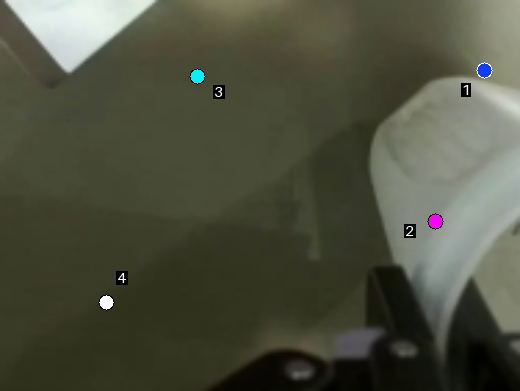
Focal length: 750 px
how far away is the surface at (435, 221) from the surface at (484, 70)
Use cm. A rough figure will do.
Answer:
Between the surface at (484, 70) and the surface at (435, 221), the distance is 20 centimetres.
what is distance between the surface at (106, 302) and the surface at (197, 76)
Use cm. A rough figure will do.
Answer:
Between the surface at (106, 302) and the surface at (197, 76), the distance is 13 centimetres.
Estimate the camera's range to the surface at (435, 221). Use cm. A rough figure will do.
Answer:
The distance from the camera to the surface at (435, 221) comes out to 17 centimetres.
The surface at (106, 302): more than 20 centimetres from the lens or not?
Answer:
yes
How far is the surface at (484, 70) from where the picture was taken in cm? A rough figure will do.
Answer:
Relative to the camera, the surface at (484, 70) sits at a depth of 35 centimetres.
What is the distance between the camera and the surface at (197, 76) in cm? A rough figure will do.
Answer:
Measured from the camera, the surface at (197, 76) is 35 centimetres away.
